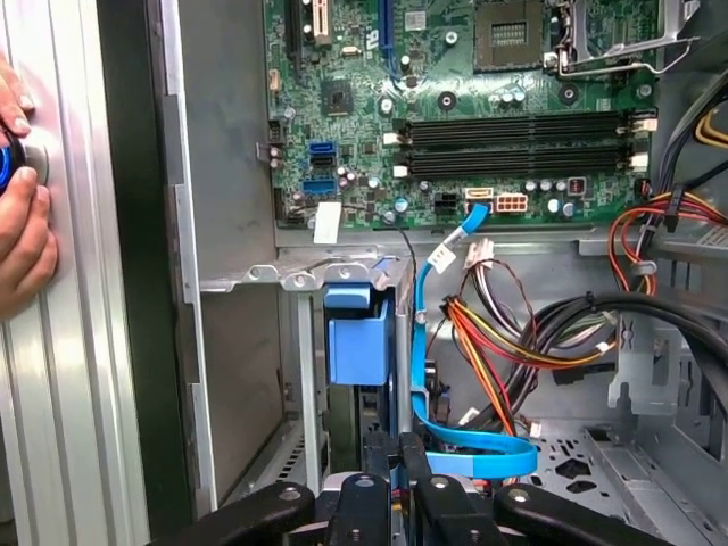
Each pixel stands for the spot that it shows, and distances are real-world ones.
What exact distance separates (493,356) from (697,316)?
0.117 metres

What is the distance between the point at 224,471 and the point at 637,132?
1.001ft

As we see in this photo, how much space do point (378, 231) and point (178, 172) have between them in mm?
170

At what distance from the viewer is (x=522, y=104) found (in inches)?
11.24

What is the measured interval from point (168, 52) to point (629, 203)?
271mm

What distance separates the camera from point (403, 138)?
28.2 cm

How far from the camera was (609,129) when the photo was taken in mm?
274

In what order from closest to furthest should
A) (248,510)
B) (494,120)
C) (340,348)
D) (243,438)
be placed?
(248,510)
(340,348)
(243,438)
(494,120)

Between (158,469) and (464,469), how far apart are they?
0.119 meters

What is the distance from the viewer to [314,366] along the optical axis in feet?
0.608

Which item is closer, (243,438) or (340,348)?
(340,348)

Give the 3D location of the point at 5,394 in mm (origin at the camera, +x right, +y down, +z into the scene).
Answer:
(-317, 102, 392)

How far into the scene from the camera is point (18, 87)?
13.37 inches

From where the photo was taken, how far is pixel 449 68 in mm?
290

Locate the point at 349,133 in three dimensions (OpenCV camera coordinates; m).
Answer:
(-0.010, -0.098, 0.304)

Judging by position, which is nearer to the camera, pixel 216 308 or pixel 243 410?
pixel 216 308

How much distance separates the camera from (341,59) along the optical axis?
0.298 metres

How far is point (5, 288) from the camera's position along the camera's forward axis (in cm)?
35.2

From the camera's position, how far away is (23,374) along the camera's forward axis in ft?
1.270

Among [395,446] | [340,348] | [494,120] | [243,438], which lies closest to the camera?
[395,446]

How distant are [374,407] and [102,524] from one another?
14.17 inches

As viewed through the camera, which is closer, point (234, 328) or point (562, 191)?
point (234, 328)

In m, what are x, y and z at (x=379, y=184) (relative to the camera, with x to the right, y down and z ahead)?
(0.010, -0.063, 0.302)
